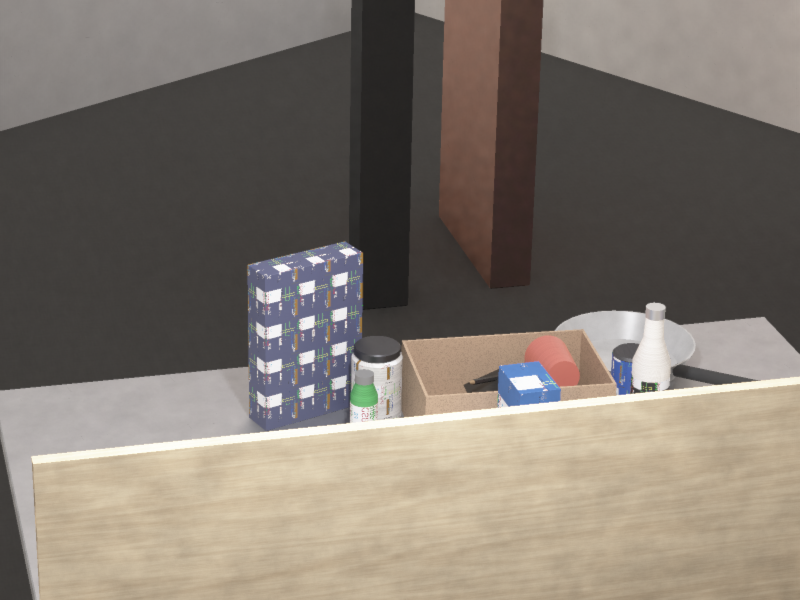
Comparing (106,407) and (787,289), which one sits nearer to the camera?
(106,407)

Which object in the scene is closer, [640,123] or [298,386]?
[298,386]

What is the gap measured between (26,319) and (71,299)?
0.157 meters

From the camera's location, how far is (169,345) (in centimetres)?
547.5

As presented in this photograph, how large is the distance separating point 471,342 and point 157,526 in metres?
0.906

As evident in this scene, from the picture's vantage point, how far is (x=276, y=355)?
3483 millimetres

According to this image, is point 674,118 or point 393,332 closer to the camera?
point 393,332

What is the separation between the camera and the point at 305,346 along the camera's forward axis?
350.9 cm

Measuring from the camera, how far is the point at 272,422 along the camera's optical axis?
11.572ft

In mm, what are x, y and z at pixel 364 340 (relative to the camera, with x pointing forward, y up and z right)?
(3542, -64, -57)

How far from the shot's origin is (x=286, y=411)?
353.5 cm

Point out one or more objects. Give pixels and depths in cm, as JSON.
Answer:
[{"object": "jar", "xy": [384, 371], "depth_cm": 350.3}, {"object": "cup", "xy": [554, 359], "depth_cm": 347.6}]

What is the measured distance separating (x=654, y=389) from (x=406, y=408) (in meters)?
0.399

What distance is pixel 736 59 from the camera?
23.051ft

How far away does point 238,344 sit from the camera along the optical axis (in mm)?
5488

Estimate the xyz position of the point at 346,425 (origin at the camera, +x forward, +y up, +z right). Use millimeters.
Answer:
(2835, -160, -68)

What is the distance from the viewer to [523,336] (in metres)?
3.593

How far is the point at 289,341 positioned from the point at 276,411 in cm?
11.9
